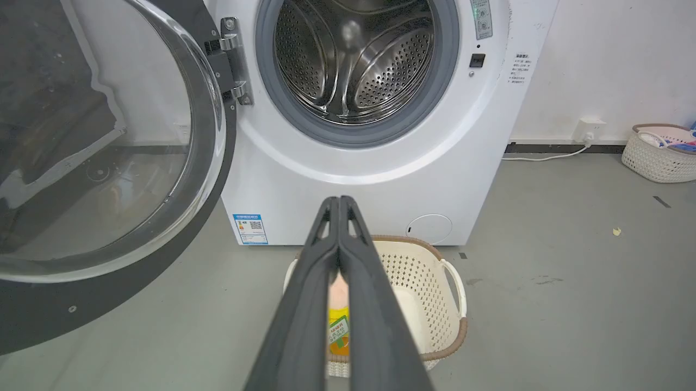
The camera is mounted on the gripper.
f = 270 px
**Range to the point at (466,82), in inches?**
~18.3 in

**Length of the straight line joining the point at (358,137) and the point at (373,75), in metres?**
~0.358 m

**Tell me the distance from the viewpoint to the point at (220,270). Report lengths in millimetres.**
~685 mm

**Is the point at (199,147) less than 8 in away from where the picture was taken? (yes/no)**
No

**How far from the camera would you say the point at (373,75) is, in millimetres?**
~797 mm

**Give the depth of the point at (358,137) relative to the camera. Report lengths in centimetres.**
~53.7 cm

